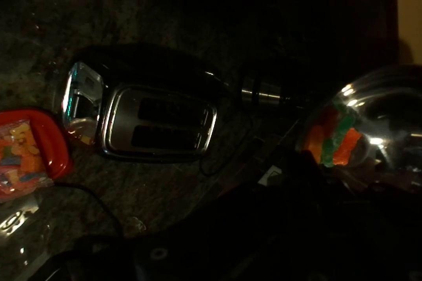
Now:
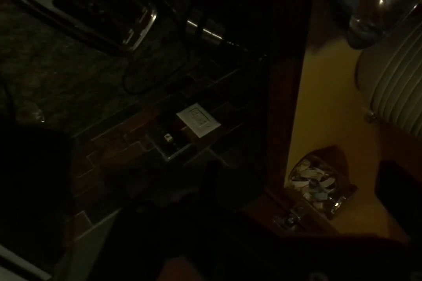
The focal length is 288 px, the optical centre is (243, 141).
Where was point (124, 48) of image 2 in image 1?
[197, 152]
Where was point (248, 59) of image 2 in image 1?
[311, 106]
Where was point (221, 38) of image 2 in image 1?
[279, 96]
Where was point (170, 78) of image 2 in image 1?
[240, 147]
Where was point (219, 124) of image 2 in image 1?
hidden
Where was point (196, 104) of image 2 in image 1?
[273, 166]
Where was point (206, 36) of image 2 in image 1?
[263, 99]
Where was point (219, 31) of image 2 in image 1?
[275, 91]
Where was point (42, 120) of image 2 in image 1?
[144, 228]
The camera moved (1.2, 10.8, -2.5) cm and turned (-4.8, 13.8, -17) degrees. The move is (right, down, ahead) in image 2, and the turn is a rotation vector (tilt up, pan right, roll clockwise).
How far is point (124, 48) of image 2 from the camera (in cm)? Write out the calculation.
In image 1: (197, 152)
Lens distortion: small
With the camera's turn undone = (197, 152) rotated by (4.8, -13.8, 17) degrees = (125, 102)
Disparity in y = 102 − 48 = 54 px
Pixels from centre = 102 − 141 = -39 px
Depth = (focal length × move down − pixels from centre × move ahead) ÷ disparity = (288 × 10.8 − (-39) × (-2.5)) ÷ 54 = (3110.4 − 97.5) ÷ 54 = 3012.9 ÷ 54 = 55.8 cm
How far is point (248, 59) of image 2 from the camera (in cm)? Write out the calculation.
In image 1: (311, 106)
Lens distortion: small
With the camera's turn undone = (311, 106) rotated by (4.8, -13.8, 17) degrees = (252, 94)
Disparity in y = 94 − 59 = 35 px
Pixels from centre = 94 − 141 = -47 px
Depth = (focal length × move down − pixels from centre × move ahead) ÷ disparity = (288 × 10.8 − (-47) × (-2.5)) ÷ 35 = (3110.4 − 117.5) ÷ 35 = 2992.9 ÷ 35 = 85.5 cm
